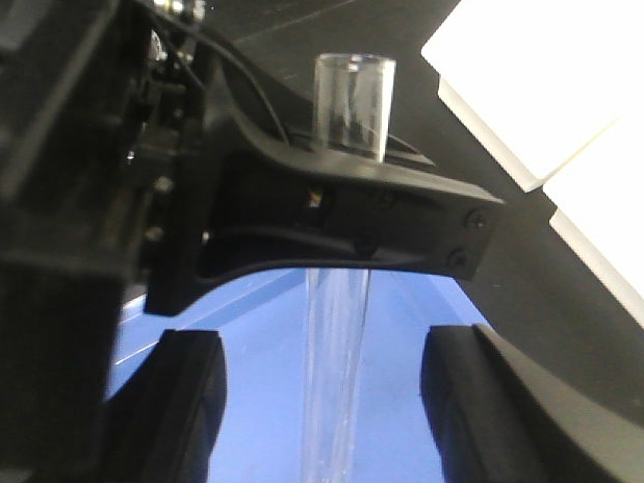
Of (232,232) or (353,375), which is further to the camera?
(353,375)

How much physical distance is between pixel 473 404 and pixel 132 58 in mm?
100

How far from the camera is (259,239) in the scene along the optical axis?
0.375 ft

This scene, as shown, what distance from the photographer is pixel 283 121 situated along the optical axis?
16.3 centimetres

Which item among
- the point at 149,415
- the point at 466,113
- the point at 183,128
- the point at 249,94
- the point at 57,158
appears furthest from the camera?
the point at 466,113

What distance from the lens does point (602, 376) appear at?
0.363 meters

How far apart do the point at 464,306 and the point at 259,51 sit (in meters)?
0.316

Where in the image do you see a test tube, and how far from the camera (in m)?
(350, 97), 0.130 m

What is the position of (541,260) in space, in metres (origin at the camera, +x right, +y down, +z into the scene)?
(0.170, 0.015, 0.403)

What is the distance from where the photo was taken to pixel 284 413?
34.3 centimetres

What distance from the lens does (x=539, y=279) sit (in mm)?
396

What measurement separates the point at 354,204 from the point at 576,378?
314mm

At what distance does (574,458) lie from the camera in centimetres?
6.8

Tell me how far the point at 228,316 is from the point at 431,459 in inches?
6.50

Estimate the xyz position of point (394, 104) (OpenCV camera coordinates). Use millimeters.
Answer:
(68, -129, 482)

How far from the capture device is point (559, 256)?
40.5cm

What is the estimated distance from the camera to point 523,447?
0.080m

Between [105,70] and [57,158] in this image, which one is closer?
[57,158]
